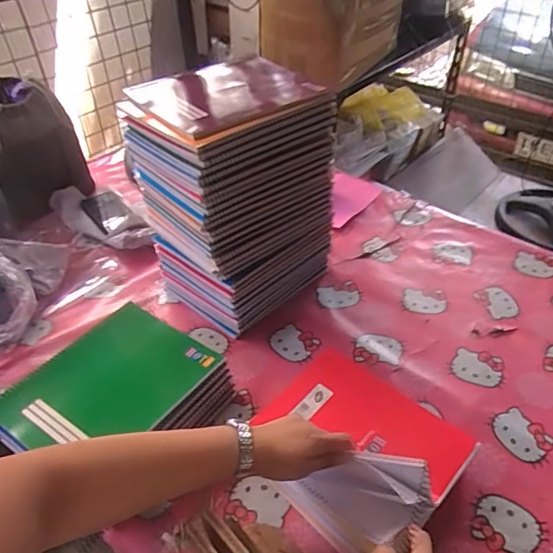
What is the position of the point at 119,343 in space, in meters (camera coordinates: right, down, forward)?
(-0.225, 0.097, 0.705)

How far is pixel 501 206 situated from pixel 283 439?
1436 mm

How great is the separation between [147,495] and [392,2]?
1.247 meters

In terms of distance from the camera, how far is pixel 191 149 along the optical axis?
63.1 centimetres

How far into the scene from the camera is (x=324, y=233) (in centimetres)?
88.1

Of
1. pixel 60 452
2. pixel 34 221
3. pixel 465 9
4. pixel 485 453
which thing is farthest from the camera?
pixel 465 9

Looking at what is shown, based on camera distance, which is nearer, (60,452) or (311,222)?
(60,452)

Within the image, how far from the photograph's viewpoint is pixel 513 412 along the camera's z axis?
0.697 m

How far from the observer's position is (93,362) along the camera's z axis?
27.06 inches

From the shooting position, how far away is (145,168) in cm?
76.5

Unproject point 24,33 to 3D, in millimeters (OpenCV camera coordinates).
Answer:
(-532, -512, 1099)

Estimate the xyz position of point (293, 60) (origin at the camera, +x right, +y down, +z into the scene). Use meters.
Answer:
(0.044, -0.519, 1.224)

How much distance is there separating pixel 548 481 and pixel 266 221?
21.14 inches

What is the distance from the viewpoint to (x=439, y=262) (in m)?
0.971

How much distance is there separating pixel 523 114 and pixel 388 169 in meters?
0.625

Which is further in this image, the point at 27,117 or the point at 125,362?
the point at 27,117

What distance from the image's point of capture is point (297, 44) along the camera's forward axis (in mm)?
1186

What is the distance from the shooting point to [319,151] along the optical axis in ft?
2.496

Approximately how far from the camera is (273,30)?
118.6cm

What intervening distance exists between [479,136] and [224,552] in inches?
94.04

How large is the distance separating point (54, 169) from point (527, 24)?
152.8 centimetres

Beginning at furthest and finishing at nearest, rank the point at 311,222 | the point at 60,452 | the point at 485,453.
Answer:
1. the point at 311,222
2. the point at 485,453
3. the point at 60,452

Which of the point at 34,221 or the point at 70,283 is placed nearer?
the point at 70,283
